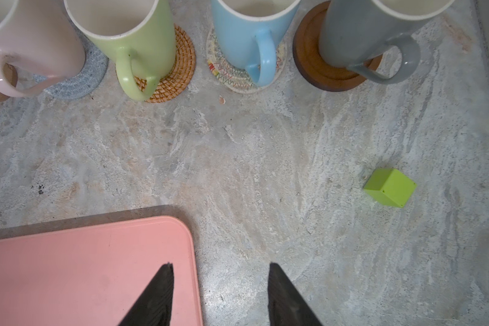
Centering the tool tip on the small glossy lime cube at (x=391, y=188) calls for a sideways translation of one hundred ninety-one millimetres to the right.
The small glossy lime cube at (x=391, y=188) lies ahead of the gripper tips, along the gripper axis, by one hundred twenty-nine millimetres.
